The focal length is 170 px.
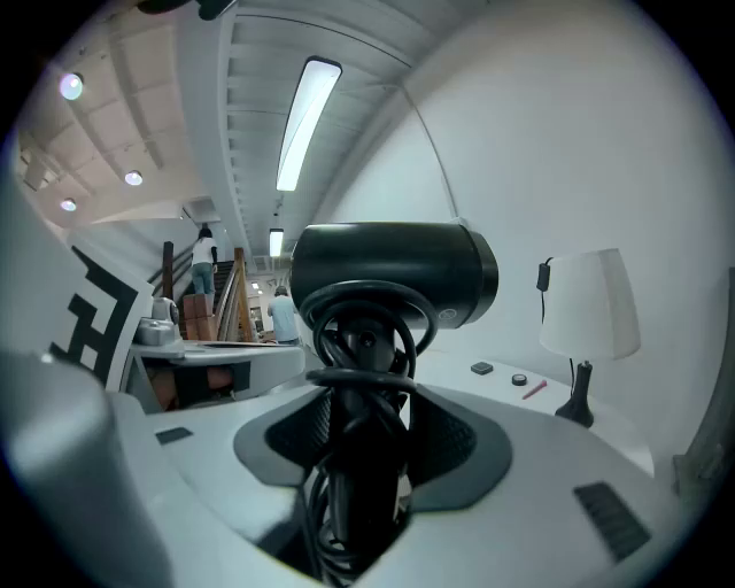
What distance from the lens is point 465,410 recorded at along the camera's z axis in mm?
63

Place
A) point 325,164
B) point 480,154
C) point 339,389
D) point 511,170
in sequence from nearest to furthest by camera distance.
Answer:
point 339,389, point 511,170, point 480,154, point 325,164

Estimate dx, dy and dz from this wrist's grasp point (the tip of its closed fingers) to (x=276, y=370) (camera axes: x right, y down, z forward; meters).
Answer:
(-0.068, 0.007, 0.017)

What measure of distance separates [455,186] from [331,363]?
799mm

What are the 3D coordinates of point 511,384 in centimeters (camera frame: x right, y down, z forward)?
(42.5, 26.6, 40.0)

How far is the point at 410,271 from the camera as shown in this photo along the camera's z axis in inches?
3.89

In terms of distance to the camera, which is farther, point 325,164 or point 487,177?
point 325,164

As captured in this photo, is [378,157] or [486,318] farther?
[378,157]

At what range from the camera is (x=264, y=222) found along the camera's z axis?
2.293 meters

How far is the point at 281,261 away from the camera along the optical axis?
3.575 m

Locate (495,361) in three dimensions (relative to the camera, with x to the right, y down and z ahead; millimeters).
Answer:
(500, 262, 577)

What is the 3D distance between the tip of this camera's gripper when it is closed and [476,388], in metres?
0.519

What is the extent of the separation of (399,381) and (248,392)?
0.107 metres

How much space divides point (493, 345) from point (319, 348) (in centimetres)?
72.6

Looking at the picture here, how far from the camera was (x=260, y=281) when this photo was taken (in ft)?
11.890

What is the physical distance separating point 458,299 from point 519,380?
54.0cm

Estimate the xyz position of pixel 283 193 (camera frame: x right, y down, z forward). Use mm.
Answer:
(-1034, -1219, 1772)

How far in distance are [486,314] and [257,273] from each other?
171.07 inches

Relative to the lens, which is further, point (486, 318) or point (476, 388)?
point (486, 318)

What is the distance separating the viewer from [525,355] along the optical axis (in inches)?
18.59

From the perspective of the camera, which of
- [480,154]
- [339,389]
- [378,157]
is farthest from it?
[378,157]

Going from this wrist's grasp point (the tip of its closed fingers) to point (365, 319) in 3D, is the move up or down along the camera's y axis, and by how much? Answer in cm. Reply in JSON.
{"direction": "up", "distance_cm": 3.9}

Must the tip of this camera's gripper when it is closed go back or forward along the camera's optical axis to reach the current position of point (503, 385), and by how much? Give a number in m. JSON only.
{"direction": "forward", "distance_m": 0.303}

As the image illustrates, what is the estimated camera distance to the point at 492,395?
0.379m

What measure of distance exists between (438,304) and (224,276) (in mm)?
2823

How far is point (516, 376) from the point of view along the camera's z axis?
41.4 cm

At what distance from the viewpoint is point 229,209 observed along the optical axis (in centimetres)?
165.1
